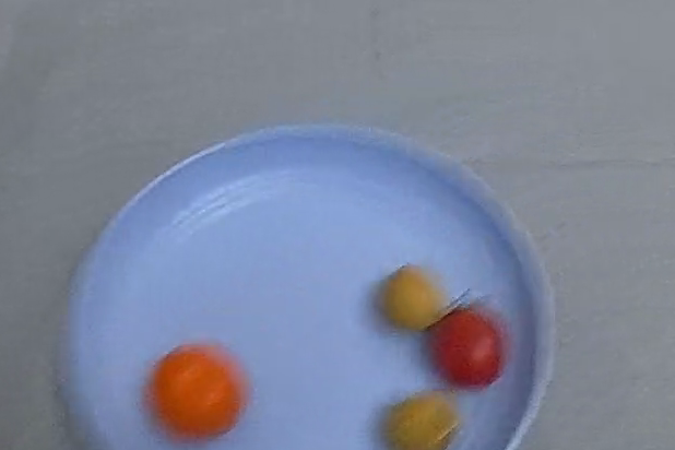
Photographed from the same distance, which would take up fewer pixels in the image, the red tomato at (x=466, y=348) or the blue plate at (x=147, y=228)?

the red tomato

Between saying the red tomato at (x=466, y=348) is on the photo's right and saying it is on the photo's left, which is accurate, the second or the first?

the first

